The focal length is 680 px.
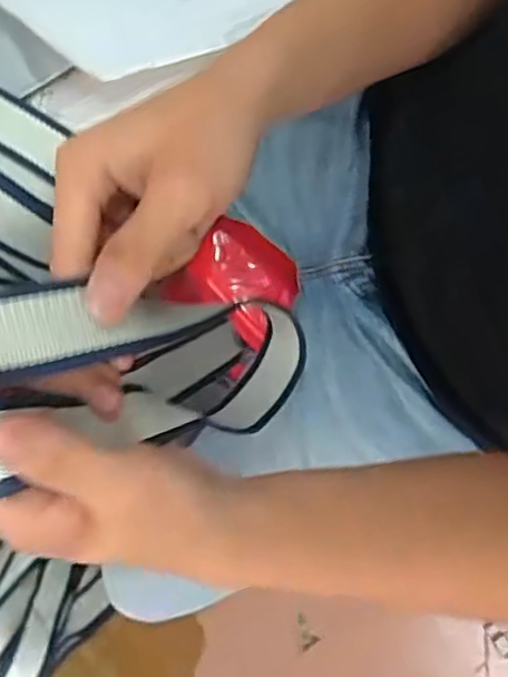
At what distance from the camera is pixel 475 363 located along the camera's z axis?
537mm

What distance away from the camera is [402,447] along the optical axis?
1.841 feet

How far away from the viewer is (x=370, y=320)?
538 millimetres

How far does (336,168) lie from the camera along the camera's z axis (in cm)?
52.4

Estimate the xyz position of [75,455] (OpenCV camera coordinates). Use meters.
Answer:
(-0.070, 0.044, 0.278)

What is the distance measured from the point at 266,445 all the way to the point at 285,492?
18.1cm

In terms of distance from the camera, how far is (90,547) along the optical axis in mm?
303

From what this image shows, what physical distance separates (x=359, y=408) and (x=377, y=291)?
0.10m

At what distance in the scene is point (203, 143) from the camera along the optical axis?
11.61 inches

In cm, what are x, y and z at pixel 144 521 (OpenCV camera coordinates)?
(-4.6, 7.3, 30.0)

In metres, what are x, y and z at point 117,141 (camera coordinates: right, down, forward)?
(-0.061, -0.089, 0.293)

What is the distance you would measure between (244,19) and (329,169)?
0.15 metres

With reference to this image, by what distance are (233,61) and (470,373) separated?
32.7 centimetres

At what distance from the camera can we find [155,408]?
38.3 cm

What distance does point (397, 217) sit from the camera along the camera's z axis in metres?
0.54

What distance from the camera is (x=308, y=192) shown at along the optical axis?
1.790 ft
